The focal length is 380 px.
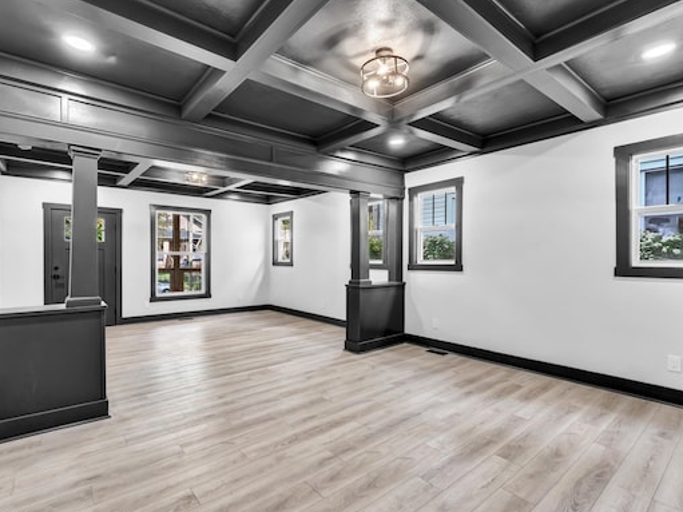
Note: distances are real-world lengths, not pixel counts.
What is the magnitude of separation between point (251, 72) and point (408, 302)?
3767 mm

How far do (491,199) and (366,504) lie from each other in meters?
3.59

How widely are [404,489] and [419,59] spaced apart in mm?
2748

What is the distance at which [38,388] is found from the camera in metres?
2.64

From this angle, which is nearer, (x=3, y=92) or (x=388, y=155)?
(x=3, y=92)

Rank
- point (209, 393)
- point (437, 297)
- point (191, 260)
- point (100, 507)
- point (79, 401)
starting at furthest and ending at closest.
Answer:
point (191, 260), point (437, 297), point (209, 393), point (79, 401), point (100, 507)

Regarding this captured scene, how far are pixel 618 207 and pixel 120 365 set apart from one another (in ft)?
17.5

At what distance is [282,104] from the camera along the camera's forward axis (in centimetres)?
339

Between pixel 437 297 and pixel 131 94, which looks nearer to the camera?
pixel 131 94

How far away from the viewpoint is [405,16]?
2.20m

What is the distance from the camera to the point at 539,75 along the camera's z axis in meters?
2.73

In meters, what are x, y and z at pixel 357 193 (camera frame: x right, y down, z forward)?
(0.21, -0.84, 5.05)

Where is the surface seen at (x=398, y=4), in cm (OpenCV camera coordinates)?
(32, -138, 210)

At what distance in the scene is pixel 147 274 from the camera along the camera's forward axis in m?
6.84

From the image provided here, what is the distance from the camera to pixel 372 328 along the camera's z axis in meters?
5.03

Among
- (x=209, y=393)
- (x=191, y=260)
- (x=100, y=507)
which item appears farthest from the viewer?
(x=191, y=260)

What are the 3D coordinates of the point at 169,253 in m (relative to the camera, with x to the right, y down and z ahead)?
(-3.35, -0.05, 7.22)

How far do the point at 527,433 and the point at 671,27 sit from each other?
2779mm

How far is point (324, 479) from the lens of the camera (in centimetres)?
212

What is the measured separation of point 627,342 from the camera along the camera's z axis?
11.3 ft

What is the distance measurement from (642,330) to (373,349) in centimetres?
282

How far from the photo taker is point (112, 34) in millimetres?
2289

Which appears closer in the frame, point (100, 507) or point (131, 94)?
point (100, 507)
